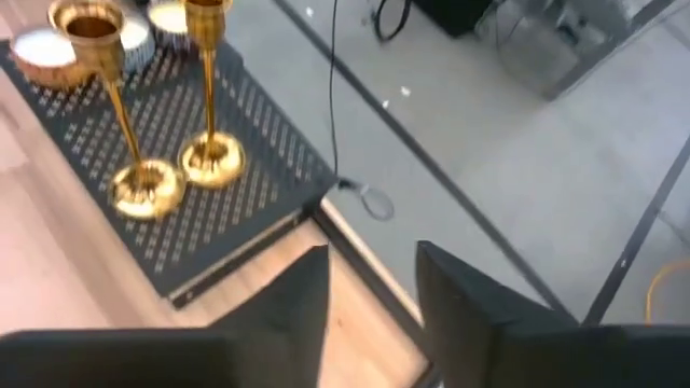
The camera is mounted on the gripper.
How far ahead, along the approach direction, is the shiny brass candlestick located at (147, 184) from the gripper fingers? 0.211 m.
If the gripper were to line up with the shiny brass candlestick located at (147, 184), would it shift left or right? Left.
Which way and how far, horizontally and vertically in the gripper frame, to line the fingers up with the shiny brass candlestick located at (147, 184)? Left 0.193 m and down 0.048 m.
